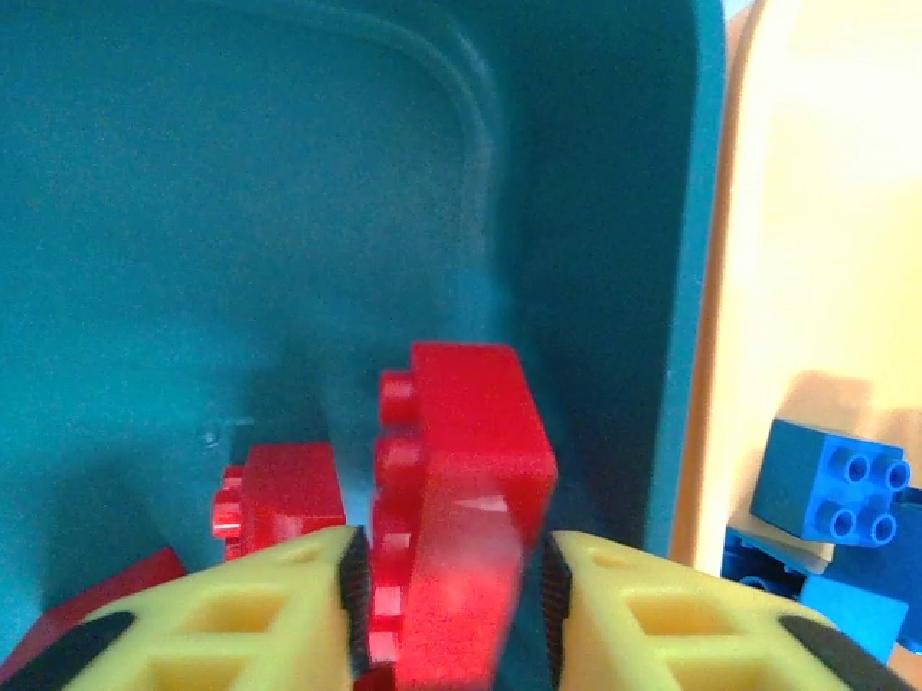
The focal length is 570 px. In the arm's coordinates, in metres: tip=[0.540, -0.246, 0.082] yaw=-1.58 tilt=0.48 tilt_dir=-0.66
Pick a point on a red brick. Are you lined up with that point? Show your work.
Red brick: pixel (468, 446)
Where the gripper would land: (456, 556)
Gap right in the image ≈ -0.001 m
Gap up in the image ≈ 0.021 m
Image right, in the arm's axes = (cos(yaw), sin(yaw)) = (cos(-1.58), sin(-1.58)) = (-0.009, -1.000)
Image up, in the arm's axes = (-sin(yaw), cos(yaw)) = (1.000, -0.009)
Move = gap right × image right + gap up × image up = -0.001 × (-0.009, -1.000) + 0.021 × (1.000, -0.009) = (0.021, 0.001) m
New position = tip + move = (0.540, -0.246) + (0.021, 0.001) = (0.561, -0.245) m
Distance to move = √(0.021² + 0.001²) = 0.021 m
Lined up (within 0.02 m)? 0.021 ≥ 0.02, so no
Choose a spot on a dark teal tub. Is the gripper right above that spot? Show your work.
Dark teal tub: pixel (216, 216)
Where the gripper would land: (456, 556)
Gap right in the image ≈ -0.041 m
Gap up in the image ≈ 0.062 m
Image right, in the arm's axes = (cos(yaw), sin(yaw)) = (cos(-1.58), sin(-1.58)) = (-0.009, -1.000)
Image up, in the arm's axes = (-sin(yaw), cos(yaw)) = (1.000, -0.009)
Move = gap right × image right + gap up × image up = -0.041 × (-0.009, -1.000) + 0.062 × (1.000, -0.009) = (0.062, 0.040) m
New position = tip + move = (0.540, -0.246) + (0.062, 0.040) = (0.602, -0.206) m
Distance to move = √(0.062² + 0.040²) = 0.074 m
Lined up (within 0.02 m)? 0.074 ≥ 0.02, so no
